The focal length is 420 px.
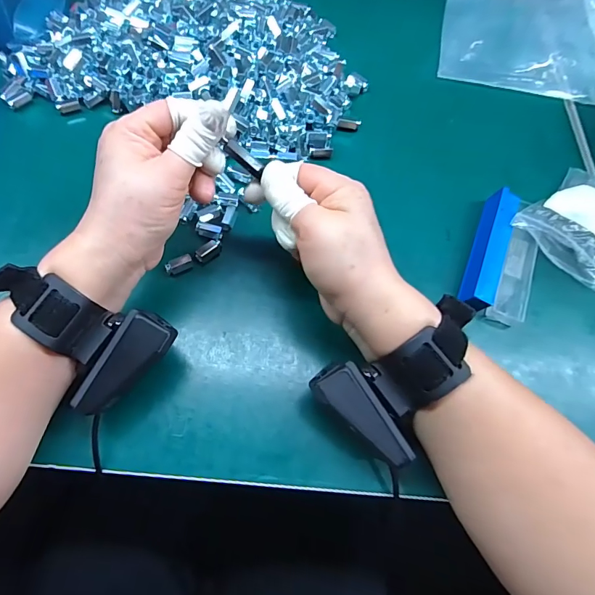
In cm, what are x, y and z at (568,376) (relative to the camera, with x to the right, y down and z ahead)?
(19.4, 5.6, 33.1)

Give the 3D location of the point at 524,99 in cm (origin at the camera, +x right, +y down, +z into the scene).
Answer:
(22.8, -20.2, 44.3)

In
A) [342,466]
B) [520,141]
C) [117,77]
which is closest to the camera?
[342,466]

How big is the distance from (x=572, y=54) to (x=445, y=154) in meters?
0.202

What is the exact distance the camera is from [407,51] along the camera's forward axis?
0.454 m

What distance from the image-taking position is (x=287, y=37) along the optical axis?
0.402 metres

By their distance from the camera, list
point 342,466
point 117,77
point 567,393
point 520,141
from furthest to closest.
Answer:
point 520,141 → point 117,77 → point 567,393 → point 342,466

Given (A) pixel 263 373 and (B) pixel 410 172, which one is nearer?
(A) pixel 263 373

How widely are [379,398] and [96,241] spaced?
7.47 inches

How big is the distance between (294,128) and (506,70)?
24.1cm

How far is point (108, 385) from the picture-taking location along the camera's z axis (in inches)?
9.53

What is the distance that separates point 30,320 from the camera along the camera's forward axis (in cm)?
21.3

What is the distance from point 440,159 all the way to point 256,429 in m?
0.292

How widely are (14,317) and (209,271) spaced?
0.476ft

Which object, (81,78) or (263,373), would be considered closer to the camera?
(263,373)

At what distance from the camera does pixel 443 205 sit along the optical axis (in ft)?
1.251

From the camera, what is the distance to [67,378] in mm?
245

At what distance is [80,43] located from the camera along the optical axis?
35.7 cm

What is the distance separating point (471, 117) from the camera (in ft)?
1.398

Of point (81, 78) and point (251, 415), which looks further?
point (81, 78)

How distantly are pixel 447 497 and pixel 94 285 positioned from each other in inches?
9.74

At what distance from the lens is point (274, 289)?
0.326 metres

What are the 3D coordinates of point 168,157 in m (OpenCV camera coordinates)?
(-0.076, -0.082, 0.234)
